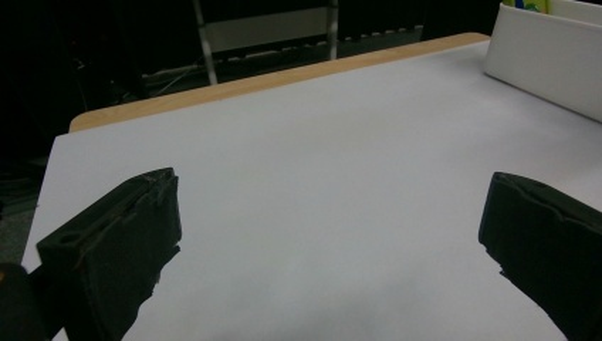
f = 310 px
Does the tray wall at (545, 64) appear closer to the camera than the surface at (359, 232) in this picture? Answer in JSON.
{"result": false}
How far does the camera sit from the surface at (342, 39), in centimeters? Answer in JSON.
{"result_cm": 241.5}
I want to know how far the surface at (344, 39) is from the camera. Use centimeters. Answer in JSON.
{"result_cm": 242.2}
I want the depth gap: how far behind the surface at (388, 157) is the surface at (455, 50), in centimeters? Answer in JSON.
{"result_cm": 23.0}
